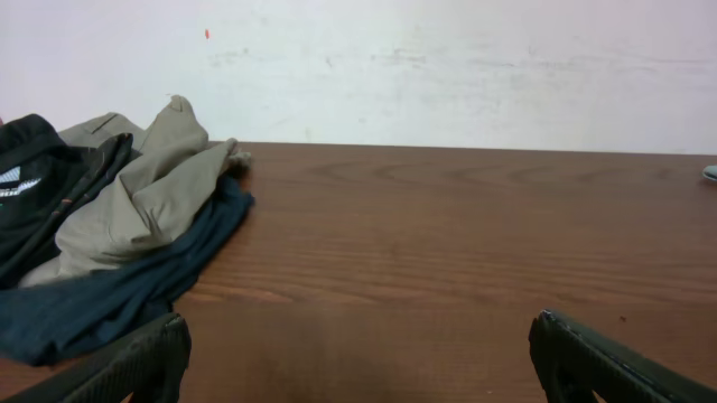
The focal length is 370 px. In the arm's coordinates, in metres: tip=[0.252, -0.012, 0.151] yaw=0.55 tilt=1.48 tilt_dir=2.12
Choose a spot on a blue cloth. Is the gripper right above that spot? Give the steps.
Blue cloth: at (71, 315)
Where the gripper would land: below the image
Error right in the image ~ -0.189 m
Error up in the image ~ 0.104 m
Image right, in the arm's axes = (cos(yaw), sin(yaw)) = (cos(0.55), sin(0.55)) = (0.853, 0.523)
Image up, in the arm's axes = (-sin(yaw), cos(yaw)) = (-0.523, 0.853)
Move = error right * image right + error up * image up = -0.189 * (0.853, 0.523) + 0.104 * (-0.523, 0.853) = (-0.216, -0.010) m
Target = tip + move = (0.252, -0.012) + (-0.216, -0.010) = (0.036, -0.022) m
Length of the move = sqrt((-0.216)**2 + (-0.010)**2) = 0.216 m
Lined up (within 0.02 m)? 0.216 >= 0.02, so no
